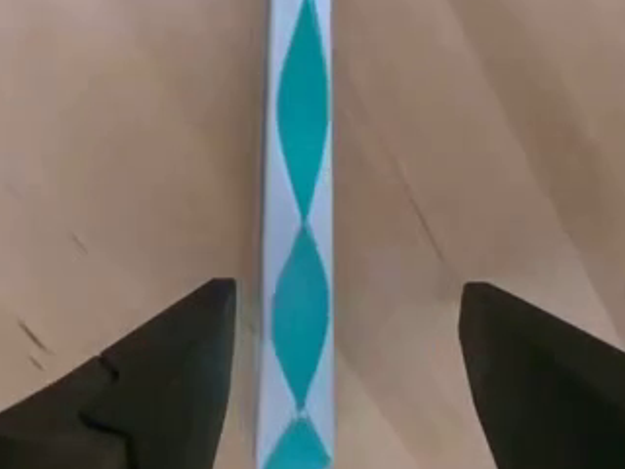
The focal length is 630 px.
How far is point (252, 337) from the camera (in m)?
0.117
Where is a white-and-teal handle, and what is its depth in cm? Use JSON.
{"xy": [295, 438], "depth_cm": 11.0}
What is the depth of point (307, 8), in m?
0.094
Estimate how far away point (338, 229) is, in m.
0.110
